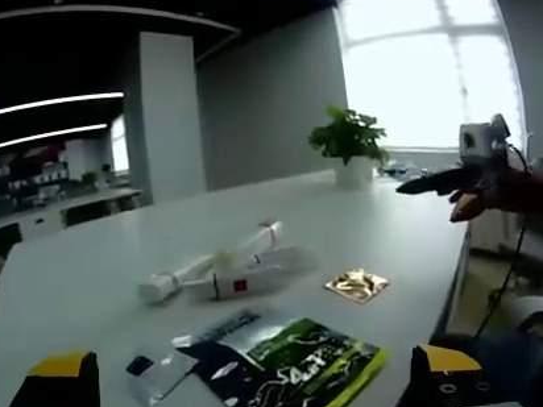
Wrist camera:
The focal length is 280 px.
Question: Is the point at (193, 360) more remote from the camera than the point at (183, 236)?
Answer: No.

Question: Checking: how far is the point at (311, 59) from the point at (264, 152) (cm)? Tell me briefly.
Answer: approx 123.5 cm

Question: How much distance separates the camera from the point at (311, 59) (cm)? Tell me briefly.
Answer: Somewhere near 266.4 cm.

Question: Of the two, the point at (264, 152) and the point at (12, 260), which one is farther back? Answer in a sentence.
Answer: The point at (264, 152) lies farther out.

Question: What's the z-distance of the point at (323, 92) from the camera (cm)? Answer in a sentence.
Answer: It's 266.6 cm away.

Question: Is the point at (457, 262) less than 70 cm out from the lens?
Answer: Yes.

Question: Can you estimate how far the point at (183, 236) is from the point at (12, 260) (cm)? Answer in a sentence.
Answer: I get 52.7 cm.

